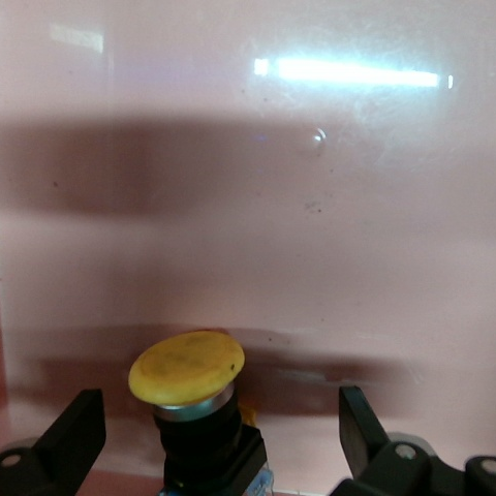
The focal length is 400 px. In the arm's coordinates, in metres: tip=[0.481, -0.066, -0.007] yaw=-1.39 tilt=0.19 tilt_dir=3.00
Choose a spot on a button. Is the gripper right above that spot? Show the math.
Button: pixel (190, 404)
Spot straight below the gripper: (221, 395)
Offset right in the image: about -0.005 m
Offset up in the image: about 0.023 m, after correcting for the viewing angle (in raw pixels, the point is below the landing spot)
Image right, in the arm's axes = (cos(yaw), sin(yaw)) = (cos(-1.39), sin(-1.39)) = (0.180, -0.984)
Image up, in the arm's axes = (-sin(yaw), cos(yaw)) = (0.984, 0.180)
Move = offset right * image right + offset up * image up = -0.005 * (0.180, -0.984) + 0.023 * (0.984, 0.180) = (0.022, 0.009) m
Goal = tip + move = (0.481, -0.066) + (0.022, 0.009) = (0.503, -0.057) m
Length of the move = sqrt(0.022^2 + 0.009^2) = 0.024 m
Lined up (within 0.02 m)? 0.024 >= 0.02, so no
